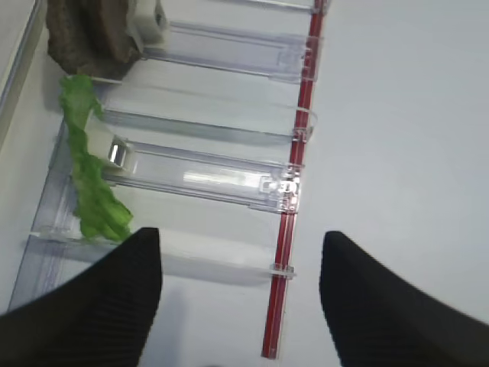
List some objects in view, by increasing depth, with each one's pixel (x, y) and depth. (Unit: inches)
green lettuce leaf: [100, 213]; 9.0 in
red strip: [273, 321]; 10.4 in

